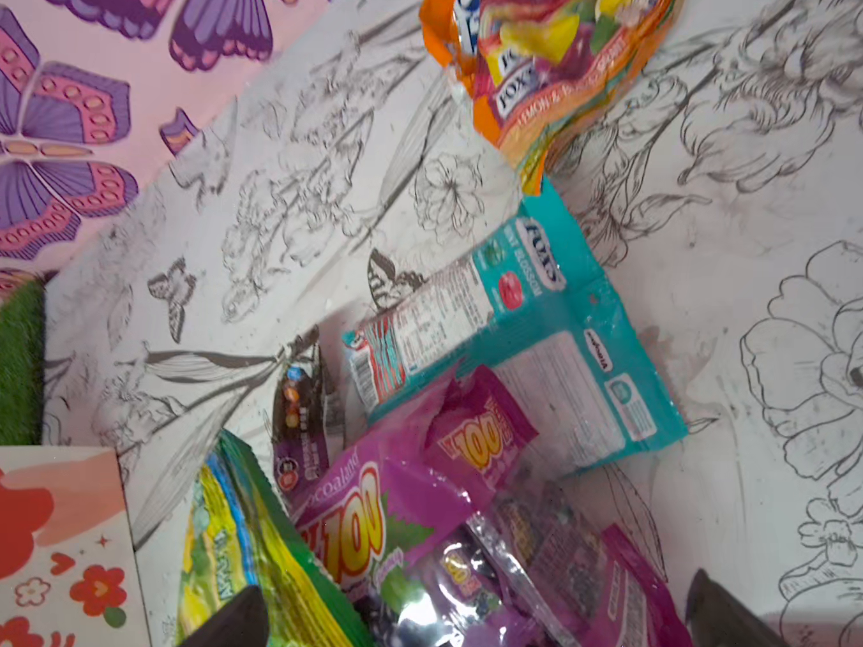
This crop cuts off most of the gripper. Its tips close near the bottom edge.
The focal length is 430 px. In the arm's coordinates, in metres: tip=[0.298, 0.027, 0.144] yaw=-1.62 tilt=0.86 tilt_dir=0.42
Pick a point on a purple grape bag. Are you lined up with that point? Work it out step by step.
Purple grape bag: at (505, 587)
Where the gripper would land if lowered straight down: (559, 576)
Offset right in the picture ≈ -0.014 m
Offset up in the picture ≈ -0.003 m
Picture right, in the arm's axes = (cos(yaw), sin(yaw)) = (cos(-1.62), sin(-1.62)) = (-0.049, -0.999)
Picture up, in the arm's axes = (-sin(yaw), cos(yaw)) = (0.999, -0.049)
Move = offset right × picture right + offset up × picture up = -0.014 × (-0.049, -0.999) + (-0.003) × (0.999, -0.049) = (-0.002, 0.014) m
New position = tip + move = (0.298, 0.027) + (-0.002, 0.014) = (0.296, 0.041) m
Length of the move = √((-0.002)² + 0.014²) = 0.014 m
Lined up (within 0.02 m)? 0.014 < 0.02, so yes
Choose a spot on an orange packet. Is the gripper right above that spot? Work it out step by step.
Orange packet: at (544, 71)
Where the gripper would land if lowered straight down: (559, 576)
Offset right in the picture ≈ 0.000 m
Offset up in the picture ≈ 0.211 m
Picture right, in the arm's axes = (cos(yaw), sin(yaw)) = (cos(-1.62), sin(-1.62)) = (-0.049, -0.999)
Picture up, in the arm's axes = (-sin(yaw), cos(yaw)) = (0.999, -0.049)
Move = offset right × picture right + offset up × picture up = 0.000 × (-0.049, -0.999) + 0.211 × (0.999, -0.049) = (0.211, -0.010) m
New position = tip + move = (0.298, 0.027) + (0.211, -0.010) = (0.509, 0.017) m
Length of the move = √(0.211² + (-0.010)²) = 0.211 m
Lined up (within 0.02 m)? 0.211 ≥ 0.02, so no
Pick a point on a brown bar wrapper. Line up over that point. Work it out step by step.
Brown bar wrapper: at (298, 416)
Where the gripper would land if lowered straight down: (559, 576)
Offset right in the picture ≈ -0.182 m
Offset up in the picture ≈ 0.070 m
Picture right, in the arm's axes = (cos(yaw), sin(yaw)) = (cos(-1.62), sin(-1.62)) = (-0.049, -0.999)
Picture up, in the arm's axes = (-sin(yaw), cos(yaw)) = (0.999, -0.049)
Move = offset right × picture right + offset up × picture up = -0.182 × (-0.049, -0.999) + 0.070 × (0.999, -0.049) = (0.079, 0.178) m
New position = tip + move = (0.298, 0.027) + (0.079, 0.178) = (0.377, 0.205) m
Length of the move = √(0.079² + 0.178²) = 0.195 m
Lined up before moving (within 0.02 m)? 0.195 ≥ 0.02, so no
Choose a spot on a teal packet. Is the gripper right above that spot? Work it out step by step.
Teal packet: at (537, 335)
Where the gripper would land if lowered straight down: (559, 576)
Offset right in the picture ≈ -0.017 m
Offset up in the picture ≈ 0.092 m
Picture right, in the arm's axes = (cos(yaw), sin(yaw)) = (cos(-1.62), sin(-1.62)) = (-0.049, -0.999)
Picture up, in the arm's axes = (-sin(yaw), cos(yaw)) = (0.999, -0.049)
Move = offset right × picture right + offset up × picture up = -0.017 × (-0.049, -0.999) + 0.092 × (0.999, -0.049) = (0.093, 0.012) m
New position = tip + move = (0.298, 0.027) + (0.093, 0.012) = (0.391, 0.039) m
Length of the move = √(0.093² + 0.012²) = 0.094 m
Lined up (within 0.02 m)? 0.094 ≥ 0.02, so no
